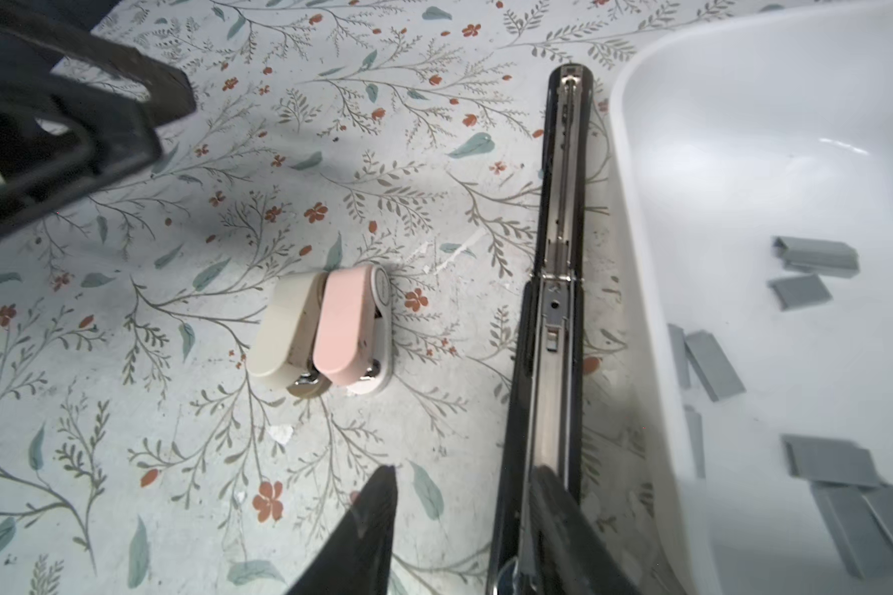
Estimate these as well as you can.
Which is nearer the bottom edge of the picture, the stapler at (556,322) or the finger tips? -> the finger tips
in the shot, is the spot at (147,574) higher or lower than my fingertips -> lower
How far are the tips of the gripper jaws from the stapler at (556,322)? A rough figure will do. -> approx. 8 centimeters
